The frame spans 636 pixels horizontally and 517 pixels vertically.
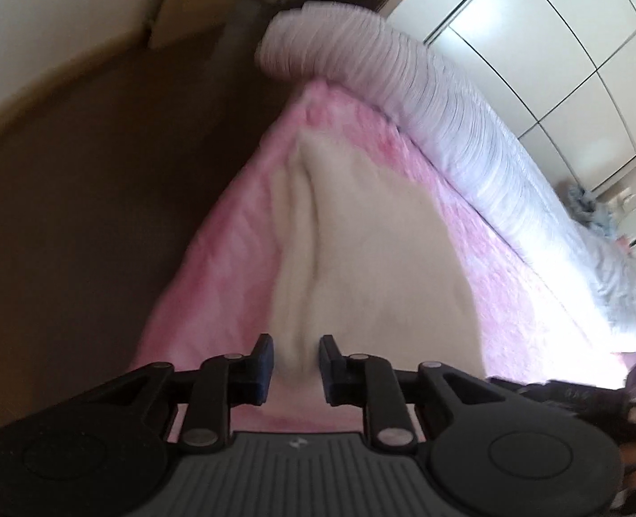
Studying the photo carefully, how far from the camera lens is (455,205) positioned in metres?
0.549

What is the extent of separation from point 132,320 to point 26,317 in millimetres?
284

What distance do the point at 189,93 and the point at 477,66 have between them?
168.4 centimetres

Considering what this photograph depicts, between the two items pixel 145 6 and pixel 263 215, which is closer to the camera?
pixel 263 215

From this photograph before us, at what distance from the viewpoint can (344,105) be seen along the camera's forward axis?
531 mm

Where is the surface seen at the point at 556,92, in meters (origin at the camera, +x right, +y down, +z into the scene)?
(1.619, -1.100, 1.593)

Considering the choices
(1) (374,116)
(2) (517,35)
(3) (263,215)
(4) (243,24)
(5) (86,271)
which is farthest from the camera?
(4) (243,24)

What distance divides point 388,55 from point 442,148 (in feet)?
0.675

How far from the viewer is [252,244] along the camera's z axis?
0.269m

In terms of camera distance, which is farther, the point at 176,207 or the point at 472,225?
the point at 176,207

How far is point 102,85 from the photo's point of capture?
956mm

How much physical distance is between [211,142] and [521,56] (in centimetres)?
192.1

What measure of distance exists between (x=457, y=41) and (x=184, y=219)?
184.3cm

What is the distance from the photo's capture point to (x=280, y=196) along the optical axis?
0.298 metres

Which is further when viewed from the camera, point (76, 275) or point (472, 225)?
point (76, 275)

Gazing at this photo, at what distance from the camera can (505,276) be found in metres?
0.554

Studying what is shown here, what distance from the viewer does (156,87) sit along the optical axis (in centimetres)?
111.0

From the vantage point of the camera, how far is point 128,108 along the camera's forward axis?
98.4 centimetres

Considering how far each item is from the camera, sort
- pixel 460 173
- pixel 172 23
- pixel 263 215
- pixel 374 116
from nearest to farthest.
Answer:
pixel 263 215 < pixel 374 116 < pixel 460 173 < pixel 172 23

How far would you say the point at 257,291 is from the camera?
0.247 metres

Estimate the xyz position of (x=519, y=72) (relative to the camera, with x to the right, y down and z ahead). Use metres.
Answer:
(1.309, -1.174, 1.591)

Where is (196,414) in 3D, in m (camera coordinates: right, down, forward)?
(-0.027, 0.035, 0.066)
